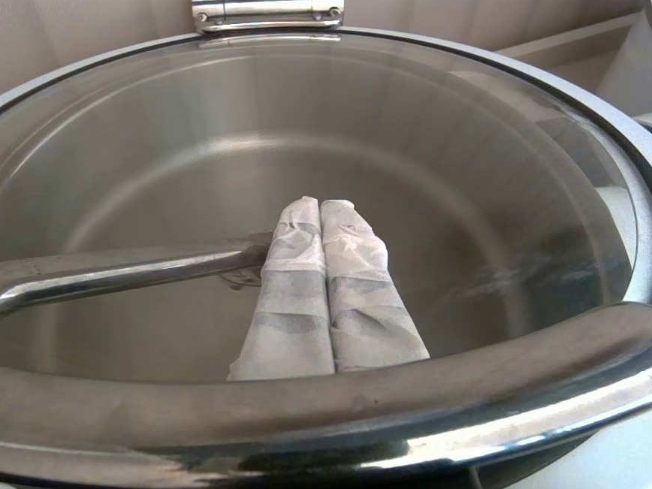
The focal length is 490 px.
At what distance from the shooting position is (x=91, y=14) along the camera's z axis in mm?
299

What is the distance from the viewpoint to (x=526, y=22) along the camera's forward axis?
18.81 inches

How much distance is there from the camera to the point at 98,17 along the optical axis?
303mm

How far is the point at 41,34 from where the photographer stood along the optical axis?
296 mm
